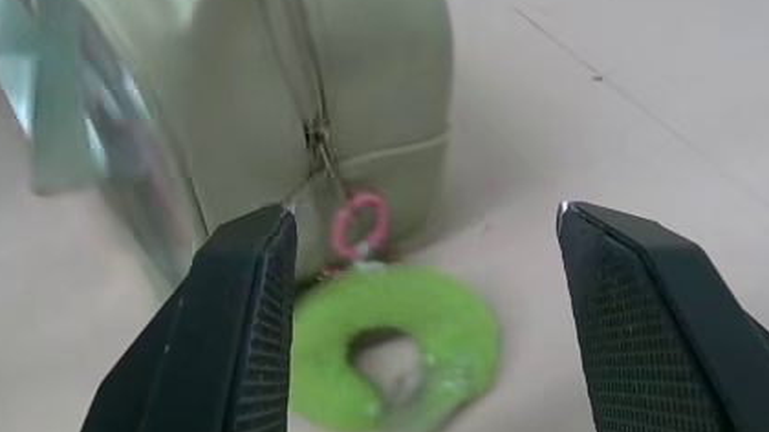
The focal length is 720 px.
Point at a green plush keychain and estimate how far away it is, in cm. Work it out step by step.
Position in the image: (418, 302)
Edges: (320, 282), (444, 424)
Apparent size = √((444 − 320)² + (424 − 282)²) = 189 px
Actual size ≈ 5.8 cm
Depth = focal length × actual size / apparent size = 720 × 5.8 / 189 = 22.1 cm
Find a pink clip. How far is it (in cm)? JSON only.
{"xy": [370, 202], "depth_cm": 22.3}
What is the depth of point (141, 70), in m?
0.160
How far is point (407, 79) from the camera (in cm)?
20.9
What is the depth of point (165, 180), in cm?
18.1
